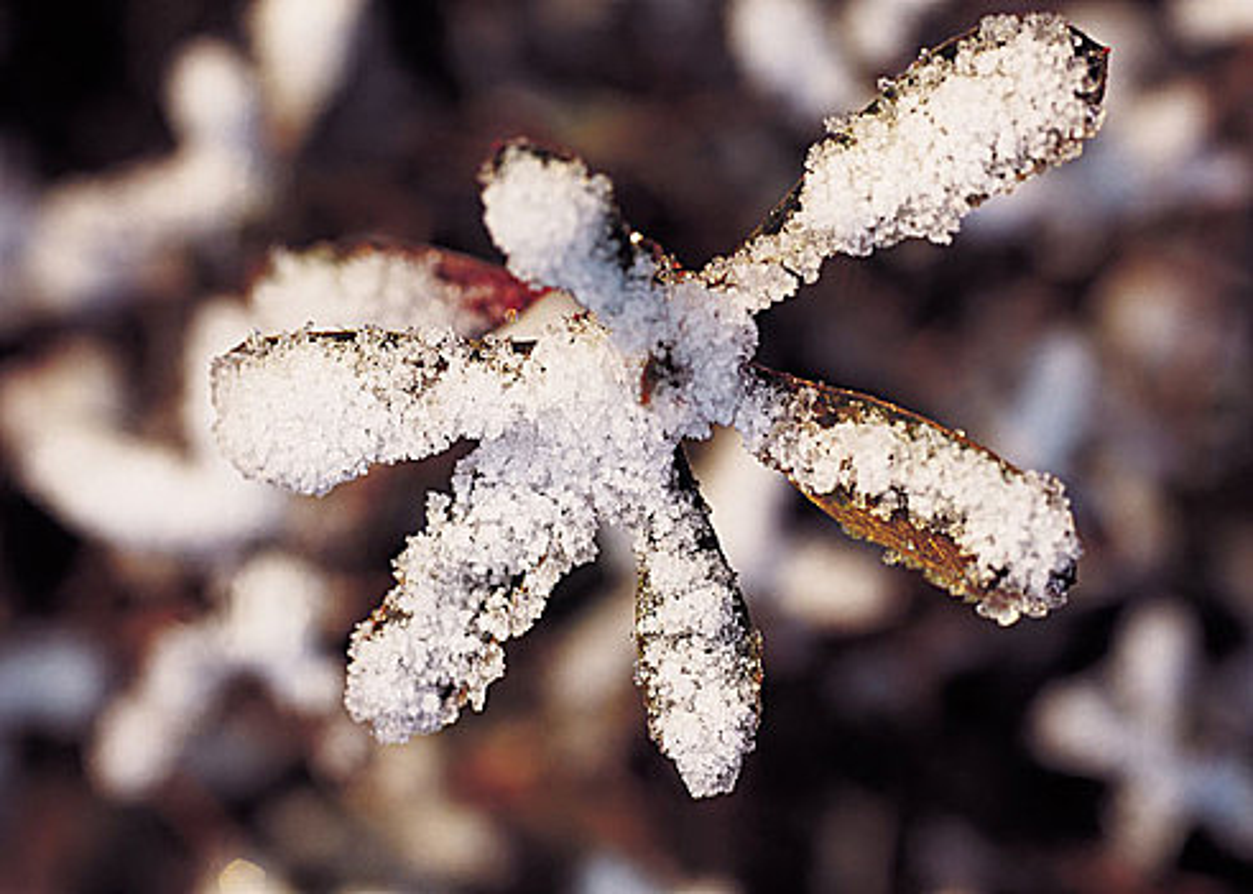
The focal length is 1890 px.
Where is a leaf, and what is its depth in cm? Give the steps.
Location: (922, 494)
Endpoints: (751, 392), (1073, 581)
Size in the image = sqrt((1073 - 751)^2 + (581 - 392)^2) = 373 px
True size ≈ 1.9 cm
Distance = focal length * true size / size in the image = 1890 * 1.9 / 373 = 9.6 cm
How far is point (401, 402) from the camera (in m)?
0.10
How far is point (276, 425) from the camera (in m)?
0.10
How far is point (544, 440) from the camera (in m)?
0.10
